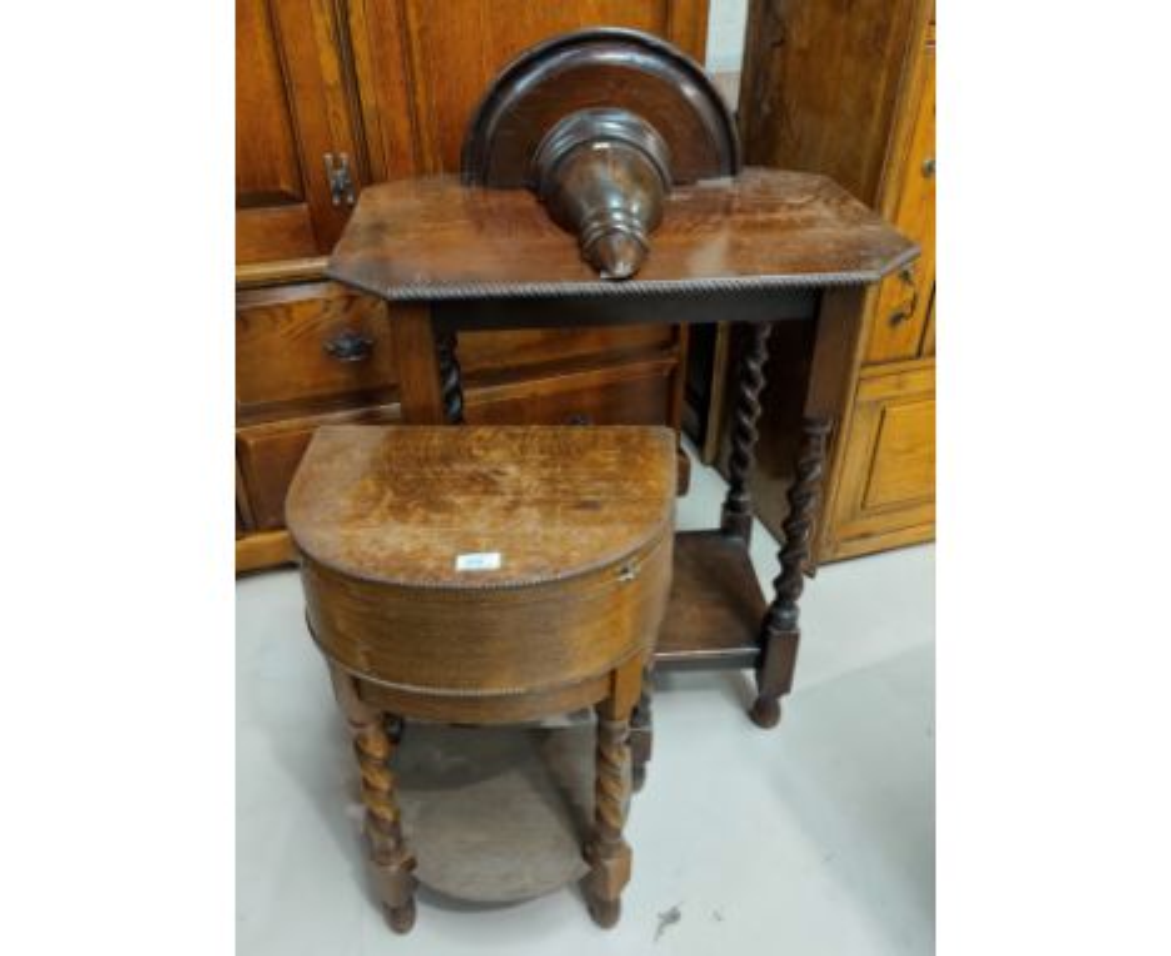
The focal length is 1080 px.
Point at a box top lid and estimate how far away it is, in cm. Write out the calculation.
Location: (481, 501)
Opposite edges: (286, 511), (671, 491)
Span in the image = √((671 − 286)² + (511 − 491)²) = 386 px
Real span ≈ 41.4 cm
Depth = focal length × real span ÷ span in the image = 1080 × 41.4 ÷ 386 = 115.8 cm
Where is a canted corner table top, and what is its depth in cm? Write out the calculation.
Location: (549, 259)
Opposite edges: (334, 254), (914, 244)
Span in the image = √((914 − 334)² + (254 − 244)²) = 580 px
Real span ≈ 71.8 cm
Depth = focal length × real span ÷ span in the image = 1080 × 71.8 ÷ 580 = 133.7 cm
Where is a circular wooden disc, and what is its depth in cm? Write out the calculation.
Location: (601, 86)
Opposite edges: (474, 113), (726, 103)
Span in the image = √((726 − 474)² + (113 − 103)²) = 252 px
Real span ≈ 32.7 cm
Depth = focal length × real span ÷ span in the image = 1080 × 32.7 ÷ 252 = 140.1 cm
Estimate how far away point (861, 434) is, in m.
1.911
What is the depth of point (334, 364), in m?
1.873
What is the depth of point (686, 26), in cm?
178.2
